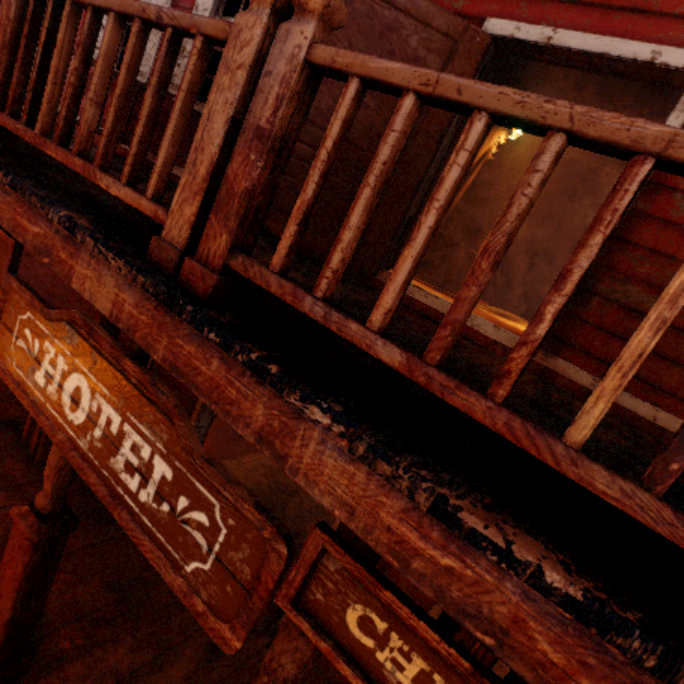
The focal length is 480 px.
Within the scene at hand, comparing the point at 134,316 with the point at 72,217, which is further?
the point at 72,217

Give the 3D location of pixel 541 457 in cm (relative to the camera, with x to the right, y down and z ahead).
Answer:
(48, 29, 124)

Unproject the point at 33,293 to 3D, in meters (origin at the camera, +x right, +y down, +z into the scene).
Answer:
(-1.48, -0.23, 2.16)

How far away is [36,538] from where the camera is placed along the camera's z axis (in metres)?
3.01

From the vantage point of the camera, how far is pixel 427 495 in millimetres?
1188

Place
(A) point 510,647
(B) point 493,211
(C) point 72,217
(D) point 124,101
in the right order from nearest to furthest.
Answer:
(A) point 510,647 < (C) point 72,217 < (D) point 124,101 < (B) point 493,211

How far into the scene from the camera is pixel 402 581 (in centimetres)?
470

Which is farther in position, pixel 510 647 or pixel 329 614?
pixel 329 614

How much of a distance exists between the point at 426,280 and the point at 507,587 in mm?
8224

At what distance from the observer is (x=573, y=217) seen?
1513 cm

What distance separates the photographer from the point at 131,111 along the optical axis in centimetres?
620

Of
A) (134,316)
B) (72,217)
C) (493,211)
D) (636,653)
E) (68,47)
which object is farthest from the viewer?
(493,211)

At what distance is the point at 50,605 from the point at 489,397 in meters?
4.96

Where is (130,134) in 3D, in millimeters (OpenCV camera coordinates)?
(-3120, -3019, 6854)

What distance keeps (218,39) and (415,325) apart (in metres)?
2.36

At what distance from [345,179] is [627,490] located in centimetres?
387

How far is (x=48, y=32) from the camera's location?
7.95ft

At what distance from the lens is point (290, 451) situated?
141 centimetres

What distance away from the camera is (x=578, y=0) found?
4.13 metres

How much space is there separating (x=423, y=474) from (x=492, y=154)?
28.0ft

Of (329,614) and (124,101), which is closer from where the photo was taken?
(329,614)

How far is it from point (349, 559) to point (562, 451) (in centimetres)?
63

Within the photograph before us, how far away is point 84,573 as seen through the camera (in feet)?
15.5
